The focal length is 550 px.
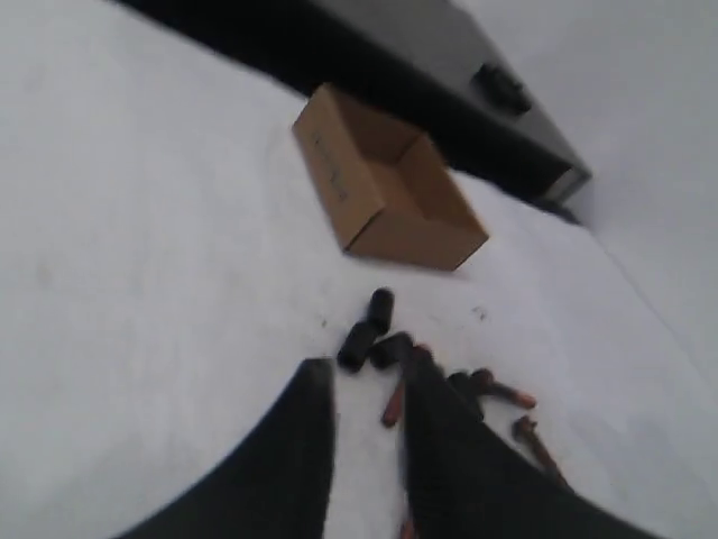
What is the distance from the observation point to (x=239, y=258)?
319 millimetres

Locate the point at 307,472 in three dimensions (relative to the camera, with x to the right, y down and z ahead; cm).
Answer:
(-0.7, 3.2, 7.8)

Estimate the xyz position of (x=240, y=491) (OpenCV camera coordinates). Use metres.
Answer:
(-0.015, 0.031, 0.071)

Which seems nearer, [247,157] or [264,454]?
[264,454]

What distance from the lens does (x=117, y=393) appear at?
226 millimetres

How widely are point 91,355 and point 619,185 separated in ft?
2.833

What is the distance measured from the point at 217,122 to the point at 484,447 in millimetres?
354

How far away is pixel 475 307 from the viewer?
464 mm

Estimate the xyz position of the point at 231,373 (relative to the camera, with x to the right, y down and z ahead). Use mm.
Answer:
(-61, 61, 266)

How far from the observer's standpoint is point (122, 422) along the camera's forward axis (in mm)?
220

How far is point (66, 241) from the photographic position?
0.256 metres

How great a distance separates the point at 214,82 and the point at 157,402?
27.5cm

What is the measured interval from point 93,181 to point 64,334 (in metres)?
0.094

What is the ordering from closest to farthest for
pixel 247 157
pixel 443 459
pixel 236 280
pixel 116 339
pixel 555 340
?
1. pixel 443 459
2. pixel 116 339
3. pixel 236 280
4. pixel 247 157
5. pixel 555 340

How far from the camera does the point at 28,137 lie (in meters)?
0.280

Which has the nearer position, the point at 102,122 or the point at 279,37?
the point at 102,122

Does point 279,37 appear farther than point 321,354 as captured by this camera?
Yes

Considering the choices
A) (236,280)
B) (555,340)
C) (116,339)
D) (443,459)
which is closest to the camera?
(443,459)

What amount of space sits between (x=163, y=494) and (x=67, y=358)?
2.58 inches

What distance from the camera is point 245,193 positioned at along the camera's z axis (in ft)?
1.185

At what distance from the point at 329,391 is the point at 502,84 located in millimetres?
856

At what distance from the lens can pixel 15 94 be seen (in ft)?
0.959

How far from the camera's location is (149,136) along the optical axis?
1.112 feet
